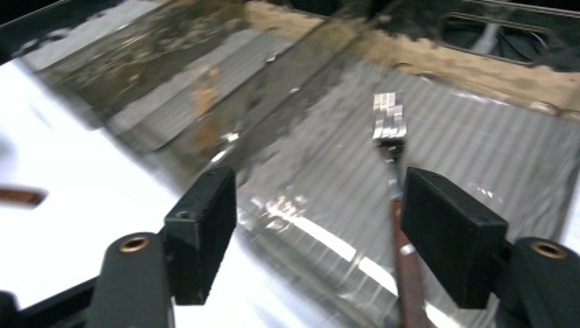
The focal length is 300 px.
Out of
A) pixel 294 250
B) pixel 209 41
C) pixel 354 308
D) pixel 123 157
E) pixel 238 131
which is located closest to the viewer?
pixel 354 308

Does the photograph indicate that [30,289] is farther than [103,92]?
No

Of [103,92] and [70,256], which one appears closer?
[70,256]

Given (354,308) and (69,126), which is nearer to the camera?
(354,308)

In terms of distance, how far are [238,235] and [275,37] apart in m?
0.278

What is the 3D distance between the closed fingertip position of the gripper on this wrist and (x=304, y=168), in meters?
0.139

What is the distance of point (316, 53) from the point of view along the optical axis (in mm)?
264

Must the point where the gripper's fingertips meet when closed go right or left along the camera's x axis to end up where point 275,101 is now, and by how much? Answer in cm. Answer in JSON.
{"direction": "left", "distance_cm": 2.1}

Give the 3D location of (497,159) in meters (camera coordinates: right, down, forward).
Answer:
(0.164, -0.004, 0.233)

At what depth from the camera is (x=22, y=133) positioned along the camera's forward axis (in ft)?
1.131

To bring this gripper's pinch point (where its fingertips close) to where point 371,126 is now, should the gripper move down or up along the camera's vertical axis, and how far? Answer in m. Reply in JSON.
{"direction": "up", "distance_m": 0.041}

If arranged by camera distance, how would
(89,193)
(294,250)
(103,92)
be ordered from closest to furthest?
(294,250) → (89,193) → (103,92)

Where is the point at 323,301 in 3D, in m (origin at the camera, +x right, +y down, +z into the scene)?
(0.021, 0.086, 0.185)

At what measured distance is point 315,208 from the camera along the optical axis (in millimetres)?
227

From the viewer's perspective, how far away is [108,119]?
1.097 ft

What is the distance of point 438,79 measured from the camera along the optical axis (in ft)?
0.972

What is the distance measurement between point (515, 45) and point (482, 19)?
0.035 metres

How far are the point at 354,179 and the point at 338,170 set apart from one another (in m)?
0.016

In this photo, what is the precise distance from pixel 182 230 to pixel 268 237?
0.156 m

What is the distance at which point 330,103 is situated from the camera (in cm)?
29.6

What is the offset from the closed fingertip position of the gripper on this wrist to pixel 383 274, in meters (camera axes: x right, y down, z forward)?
(0.052, 0.064, 0.078)

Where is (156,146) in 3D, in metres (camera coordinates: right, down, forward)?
(-0.132, -0.017, 0.295)

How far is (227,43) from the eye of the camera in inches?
15.64

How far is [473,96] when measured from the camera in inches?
10.93

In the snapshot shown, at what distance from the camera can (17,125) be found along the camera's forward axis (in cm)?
35.7

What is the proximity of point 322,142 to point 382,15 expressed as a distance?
15.1 cm

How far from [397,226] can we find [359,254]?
33 mm
